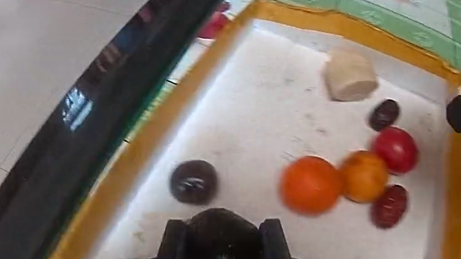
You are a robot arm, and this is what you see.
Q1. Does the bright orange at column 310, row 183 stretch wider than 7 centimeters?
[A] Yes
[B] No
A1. [B]

